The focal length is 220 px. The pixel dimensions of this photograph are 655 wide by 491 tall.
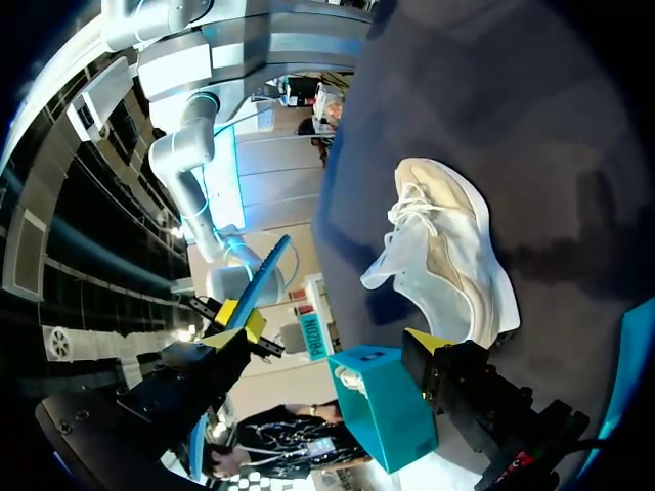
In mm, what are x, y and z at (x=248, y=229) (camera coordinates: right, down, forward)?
(-840, -229, 2238)

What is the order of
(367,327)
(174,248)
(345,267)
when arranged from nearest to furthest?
(367,327)
(345,267)
(174,248)

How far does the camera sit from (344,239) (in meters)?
0.72

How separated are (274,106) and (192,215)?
2697 mm

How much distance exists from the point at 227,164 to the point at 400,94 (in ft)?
6.28

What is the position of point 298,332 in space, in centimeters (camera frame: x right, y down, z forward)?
(-23.9, 72.1, 179.5)

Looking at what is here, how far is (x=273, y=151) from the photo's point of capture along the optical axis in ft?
8.59

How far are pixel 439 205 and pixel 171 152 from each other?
1.933 feet

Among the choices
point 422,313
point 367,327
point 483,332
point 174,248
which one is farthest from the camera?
point 174,248

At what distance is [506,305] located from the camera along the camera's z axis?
17.6cm

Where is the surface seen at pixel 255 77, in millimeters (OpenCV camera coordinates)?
(-245, -605, 543)

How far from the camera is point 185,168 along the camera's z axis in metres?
0.45

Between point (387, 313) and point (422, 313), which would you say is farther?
point (387, 313)

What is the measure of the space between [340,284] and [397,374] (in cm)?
49.8

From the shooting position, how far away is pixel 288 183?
2.57 meters

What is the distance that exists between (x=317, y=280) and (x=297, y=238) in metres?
0.67

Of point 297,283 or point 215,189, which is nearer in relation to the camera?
point 215,189

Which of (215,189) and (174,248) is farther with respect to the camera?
(174,248)

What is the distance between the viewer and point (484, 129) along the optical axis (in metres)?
0.18

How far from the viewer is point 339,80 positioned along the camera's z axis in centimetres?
192.2

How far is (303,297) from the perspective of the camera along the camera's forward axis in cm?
223.7

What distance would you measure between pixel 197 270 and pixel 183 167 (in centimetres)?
191.2

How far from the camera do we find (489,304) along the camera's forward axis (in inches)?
6.66
